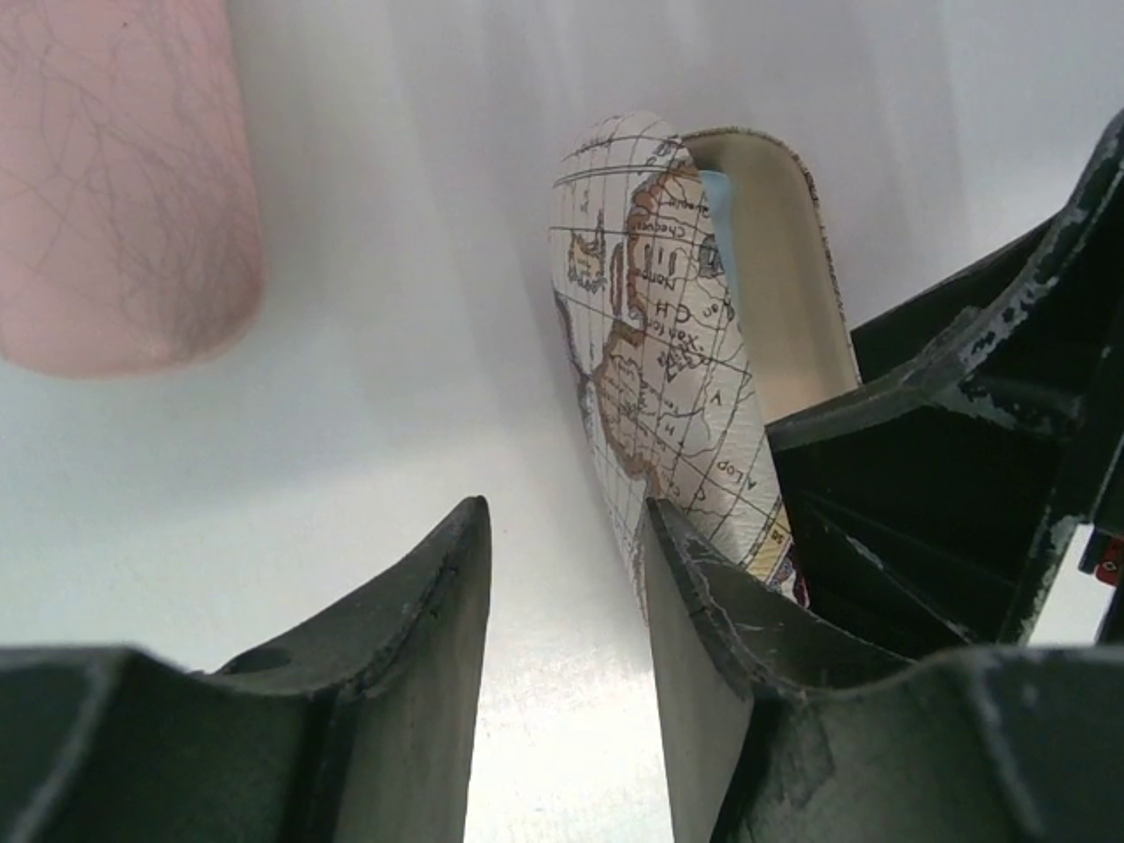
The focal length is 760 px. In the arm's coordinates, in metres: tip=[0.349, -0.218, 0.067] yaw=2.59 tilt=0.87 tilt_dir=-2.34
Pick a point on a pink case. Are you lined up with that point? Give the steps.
Pink case: at (71, 176)
Where the gripper would land, going straight down: (514, 483)
Offset right in the picture ≈ -0.092 m
Offset up in the picture ≈ 0.066 m
Picture right, in the arm's axes = (cos(yaw), sin(yaw)) = (cos(2.59), sin(2.59)) = (-0.852, 0.524)
Picture up, in the arm's axes = (-sin(yaw), cos(yaw)) = (-0.524, -0.852)
Move = offset right × picture right + offset up × picture up = -0.092 × (-0.852, 0.524) + 0.066 × (-0.524, -0.852) = (0.044, -0.104) m
Goal = tip + move = (0.349, -0.218) + (0.044, -0.104) = (0.393, -0.322) m
Distance to move = √(0.044² + (-0.104)²) = 0.113 m
Lined up (within 0.02 m)? 0.113 ≥ 0.02, so no
